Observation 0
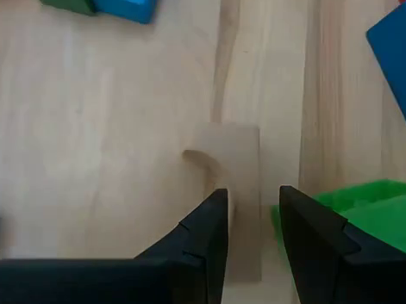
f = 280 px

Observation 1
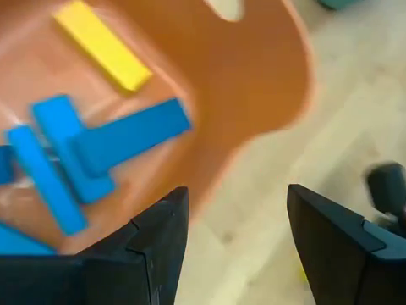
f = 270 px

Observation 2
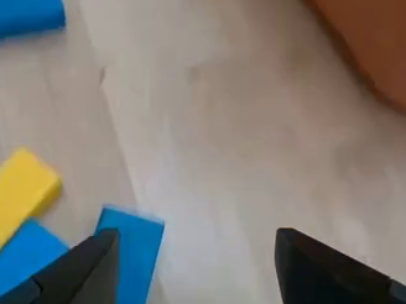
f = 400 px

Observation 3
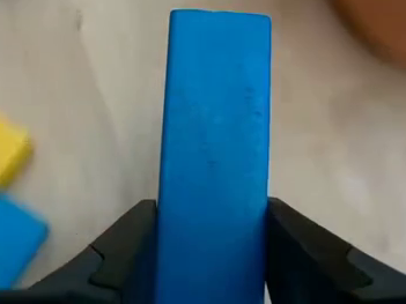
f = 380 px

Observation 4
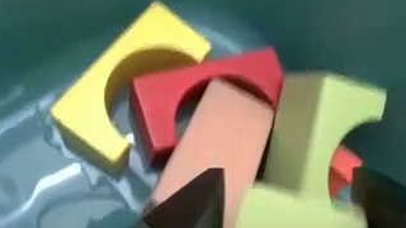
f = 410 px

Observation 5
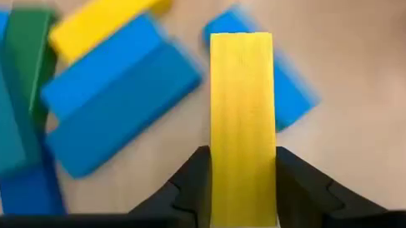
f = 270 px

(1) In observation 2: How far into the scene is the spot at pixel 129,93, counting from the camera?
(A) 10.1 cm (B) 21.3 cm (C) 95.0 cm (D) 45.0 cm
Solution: B
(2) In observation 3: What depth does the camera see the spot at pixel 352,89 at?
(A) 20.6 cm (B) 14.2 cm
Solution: A
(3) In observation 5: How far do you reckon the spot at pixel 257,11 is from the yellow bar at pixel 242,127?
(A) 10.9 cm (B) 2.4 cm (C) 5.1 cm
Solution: A
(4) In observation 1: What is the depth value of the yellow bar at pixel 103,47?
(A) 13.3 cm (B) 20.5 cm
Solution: B
